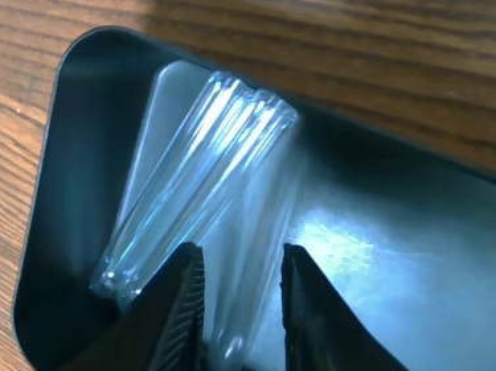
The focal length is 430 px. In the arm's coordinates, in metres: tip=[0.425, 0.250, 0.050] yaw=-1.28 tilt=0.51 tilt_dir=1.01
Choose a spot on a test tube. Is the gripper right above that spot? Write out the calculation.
Test tube: pixel (255, 227)
Spot straight below the gripper: (301, 204)
Error right in the image ~ -0.017 m
Error up in the image ~ -0.012 m
Image right, in the arm's axes = (cos(yaw), sin(yaw)) = (cos(-1.28), sin(-1.28)) = (0.287, -0.958)
Image up, in the arm's axes = (-sin(yaw), cos(yaw)) = (0.958, 0.287)
Move = error right * image right + error up * image up = -0.017 * (0.287, -0.958) + (-0.012) * (0.958, 0.287) = (-0.016, 0.013) m
New position = tip + move = (0.425, 0.250) + (-0.016, 0.013) = (0.409, 0.263) m
Distance to move = sqrt((-0.016)**2 + 0.013**2) = 0.021 m
Lined up (within 0.02 m)? 0.021 >= 0.02, so no
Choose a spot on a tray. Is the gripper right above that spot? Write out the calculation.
Tray: pixel (50, 227)
Spot straight below the gripper: (301, 204)
Error right in the image ~ -0.085 m
Error up in the image ~ -0.011 m
Image right, in the arm's axes = (cos(yaw), sin(yaw)) = (cos(-1.28), sin(-1.28)) = (0.287, -0.958)
Image up, in the arm's axes = (-sin(yaw), cos(yaw)) = (0.958, 0.287)
Move = error right * image right + error up * image up = -0.085 * (0.287, -0.958) + (-0.011) * (0.958, 0.287) = (-0.035, 0.078) m
New position = tip + move = (0.425, 0.250) + (-0.035, 0.078) = (0.390, 0.328) m
Distance to move = sqrt((-0.035)**2 + 0.078**2) = 0.085 m
Lined up (within 0.02 m)? 0.085 >= 0.02, so no
